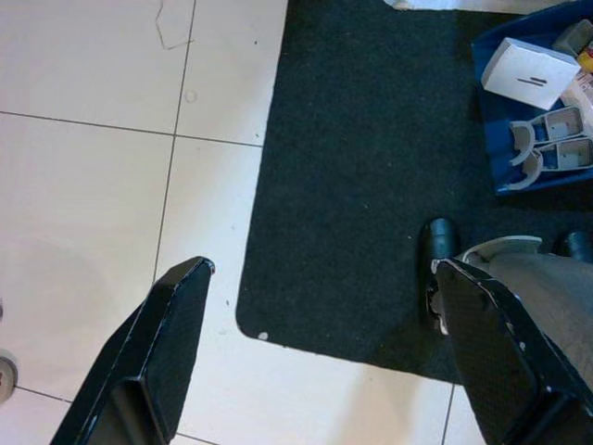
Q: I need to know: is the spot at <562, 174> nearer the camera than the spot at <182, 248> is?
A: yes
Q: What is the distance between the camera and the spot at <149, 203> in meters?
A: 0.764 m
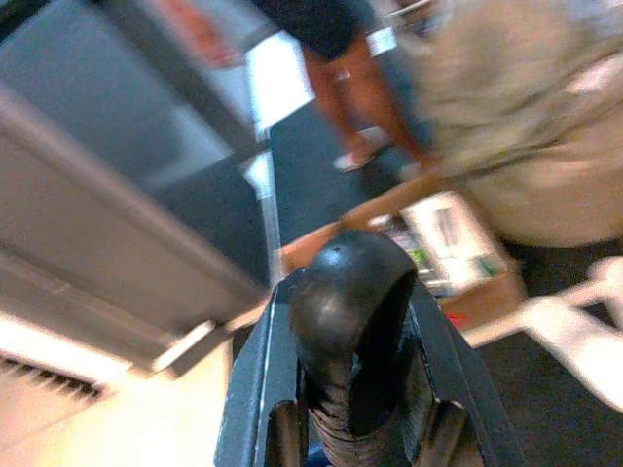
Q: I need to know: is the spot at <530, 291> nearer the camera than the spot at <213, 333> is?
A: yes
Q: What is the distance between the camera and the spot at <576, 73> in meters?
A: 0.601 m
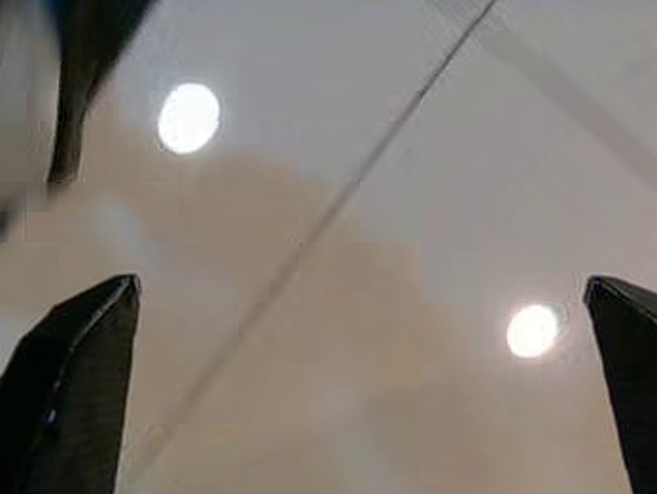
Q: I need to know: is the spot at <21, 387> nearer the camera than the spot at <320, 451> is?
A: yes
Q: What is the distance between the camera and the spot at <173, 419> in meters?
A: 0.745 m
